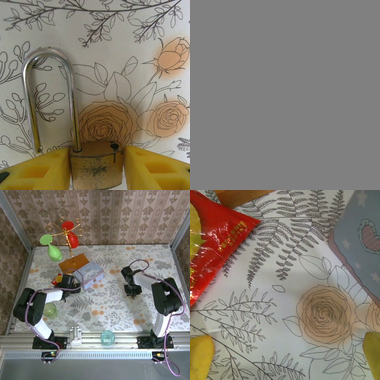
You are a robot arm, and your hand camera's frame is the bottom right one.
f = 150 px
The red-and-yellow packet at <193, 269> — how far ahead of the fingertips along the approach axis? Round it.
Close to 2 cm.
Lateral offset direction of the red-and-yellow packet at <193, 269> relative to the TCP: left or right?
Going by the photo, left.
